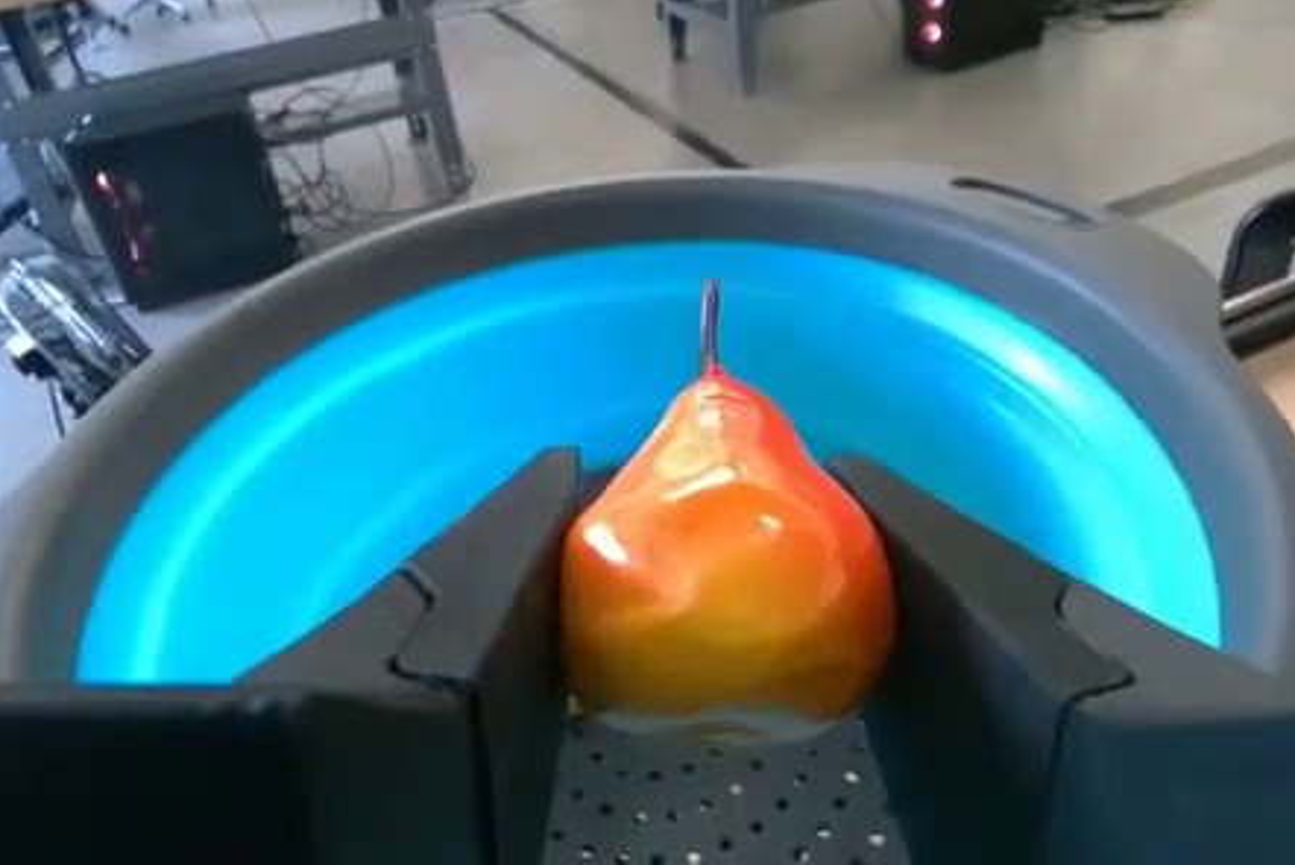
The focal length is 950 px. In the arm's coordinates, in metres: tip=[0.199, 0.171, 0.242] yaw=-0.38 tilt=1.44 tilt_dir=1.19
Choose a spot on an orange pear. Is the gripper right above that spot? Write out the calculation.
Orange pear: at (728, 555)
Going straight down, the gripper lands at: (699, 509)
Offset right in the picture ≈ 0.001 m
Offset up in the picture ≈ -0.023 m
Picture right, in the arm's axes = (cos(yaw), sin(yaw)) = (cos(-0.38), sin(-0.38)) = (0.929, -0.371)
Picture up, in the arm's axes = (-sin(yaw), cos(yaw)) = (0.371, 0.929)
Move = offset right * picture right + offset up * picture up = 0.001 * (0.929, -0.371) + (-0.023) * (0.371, 0.929) = (-0.008, -0.022) m
Target = tip + move = (0.199, 0.171) + (-0.008, -0.022) = (0.191, 0.149) m
Length of the move = sqrt((-0.008)^2 + (-0.022)^2) = 0.023 m
Lined up (within 0.02 m)? 0.023 >= 0.02, so no
